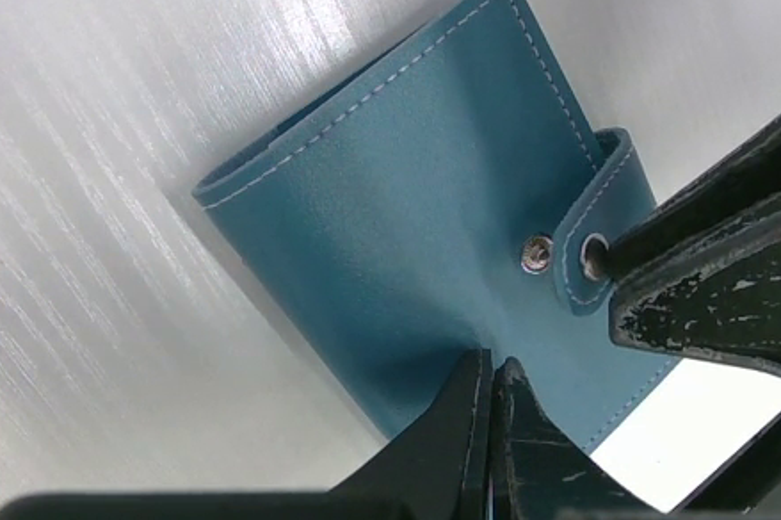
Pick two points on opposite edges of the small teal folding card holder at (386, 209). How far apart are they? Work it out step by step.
Physical span ≈ 8.0 cm
Edge pixels: (328, 364), (630, 141)
Span in pixels = √((630 - 328)² + (364 - 141)²) = 375 px
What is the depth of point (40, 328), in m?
0.12
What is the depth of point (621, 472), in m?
0.20
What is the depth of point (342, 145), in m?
0.13
